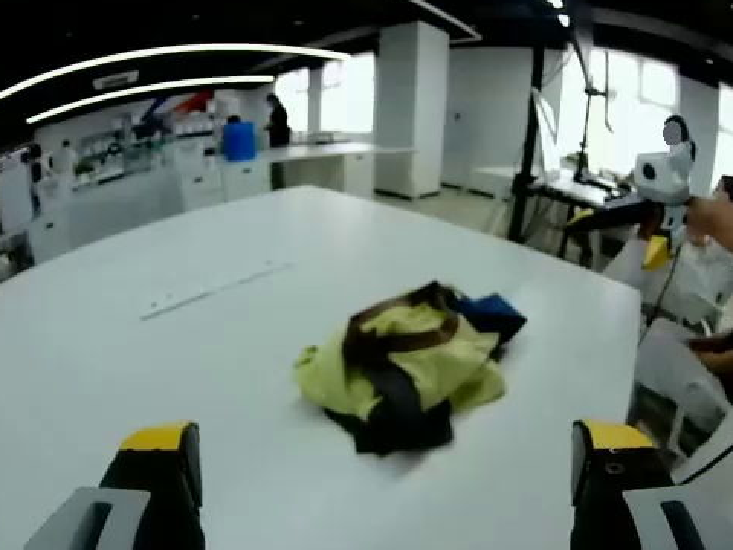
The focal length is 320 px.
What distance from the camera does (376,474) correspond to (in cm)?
22.8

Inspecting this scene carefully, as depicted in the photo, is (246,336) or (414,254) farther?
(414,254)

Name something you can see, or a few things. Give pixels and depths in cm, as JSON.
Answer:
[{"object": "crumpled garment", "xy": [410, 364], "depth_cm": 28.2}, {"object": "table", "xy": [112, 373], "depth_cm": 30.4}, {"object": "pale strip", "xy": [211, 291], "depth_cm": 48.6}]

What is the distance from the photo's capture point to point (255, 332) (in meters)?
0.40

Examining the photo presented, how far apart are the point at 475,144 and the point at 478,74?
1.15 m

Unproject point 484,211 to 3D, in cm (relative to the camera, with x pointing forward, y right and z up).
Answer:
(390.5, 150.3, 82.5)

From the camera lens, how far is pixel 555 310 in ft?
1.48

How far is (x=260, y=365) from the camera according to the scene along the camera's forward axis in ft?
1.12

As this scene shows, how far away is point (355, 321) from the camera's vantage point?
1.033 ft

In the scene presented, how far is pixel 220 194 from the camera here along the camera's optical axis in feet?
7.28

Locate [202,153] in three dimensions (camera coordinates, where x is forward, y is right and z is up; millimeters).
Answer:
(2027, -1198, 890)

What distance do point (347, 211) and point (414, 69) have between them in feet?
12.09

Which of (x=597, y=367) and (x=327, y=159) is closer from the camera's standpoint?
(x=597, y=367)

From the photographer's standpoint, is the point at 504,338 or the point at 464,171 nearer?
the point at 504,338

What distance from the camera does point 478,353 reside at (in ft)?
1.00

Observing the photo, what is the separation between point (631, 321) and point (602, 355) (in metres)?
0.15

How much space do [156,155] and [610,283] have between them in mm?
6239

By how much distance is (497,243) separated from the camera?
0.71 metres
